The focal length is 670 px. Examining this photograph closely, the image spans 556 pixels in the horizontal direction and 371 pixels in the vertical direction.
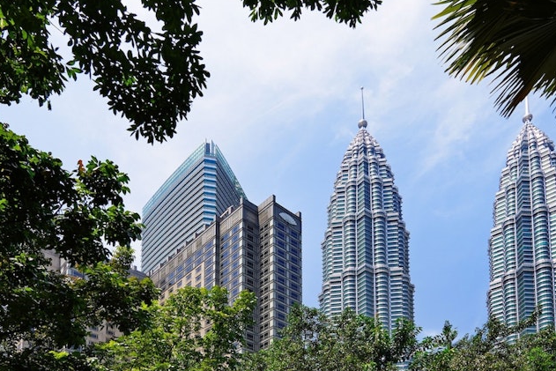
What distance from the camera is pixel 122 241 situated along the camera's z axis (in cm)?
790

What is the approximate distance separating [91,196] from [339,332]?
49.3 feet

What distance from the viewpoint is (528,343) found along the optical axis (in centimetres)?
2409

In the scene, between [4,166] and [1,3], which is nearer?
[1,3]

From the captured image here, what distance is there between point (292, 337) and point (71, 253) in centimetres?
1484

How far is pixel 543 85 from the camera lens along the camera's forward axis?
3808mm

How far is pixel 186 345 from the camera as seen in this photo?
14823 mm

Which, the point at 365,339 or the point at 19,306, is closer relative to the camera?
the point at 19,306

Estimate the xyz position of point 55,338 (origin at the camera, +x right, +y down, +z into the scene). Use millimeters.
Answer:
(-2542, 1758, 7715)

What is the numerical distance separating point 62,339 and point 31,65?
10.6 feet

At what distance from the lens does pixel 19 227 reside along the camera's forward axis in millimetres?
7062

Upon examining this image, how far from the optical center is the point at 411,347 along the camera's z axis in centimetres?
2096

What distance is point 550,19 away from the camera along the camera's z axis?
137 inches

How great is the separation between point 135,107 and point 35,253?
4.67 meters

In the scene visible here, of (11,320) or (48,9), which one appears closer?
(48,9)

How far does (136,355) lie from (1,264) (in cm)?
681

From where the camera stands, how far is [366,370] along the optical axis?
1952 centimetres

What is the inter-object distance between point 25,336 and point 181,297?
5398 mm

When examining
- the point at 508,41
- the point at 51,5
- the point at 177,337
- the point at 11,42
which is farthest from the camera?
the point at 177,337

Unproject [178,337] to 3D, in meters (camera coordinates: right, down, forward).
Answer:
(-2.22, 3.40, 14.93)

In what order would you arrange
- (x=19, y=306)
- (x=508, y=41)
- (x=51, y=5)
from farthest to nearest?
1. (x=19, y=306)
2. (x=51, y=5)
3. (x=508, y=41)

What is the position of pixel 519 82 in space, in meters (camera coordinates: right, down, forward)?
(1.39, -0.59, 3.80)

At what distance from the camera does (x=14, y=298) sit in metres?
7.99
